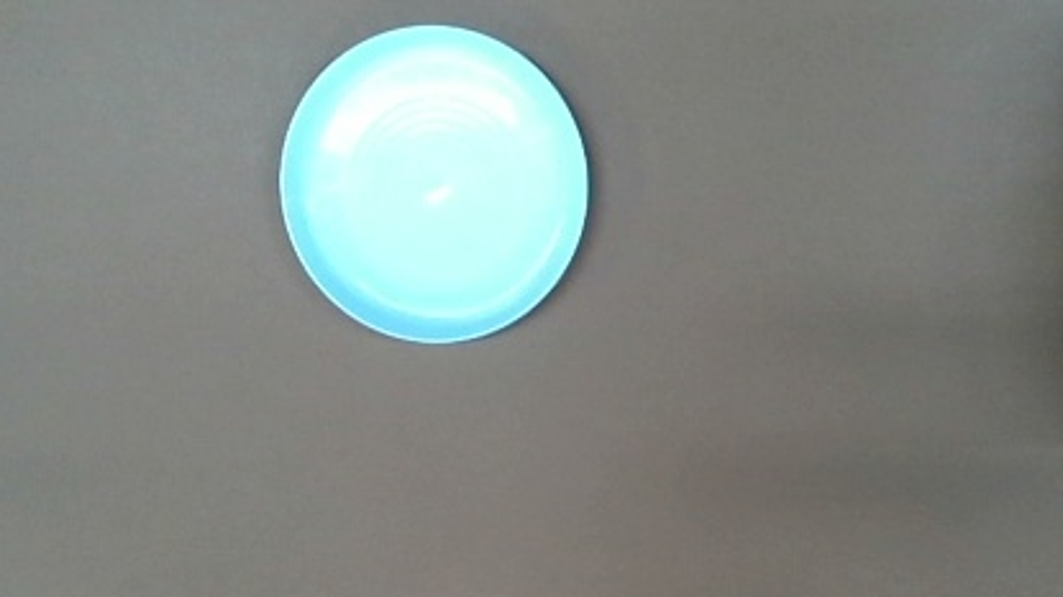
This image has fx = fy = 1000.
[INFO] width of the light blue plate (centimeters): 18
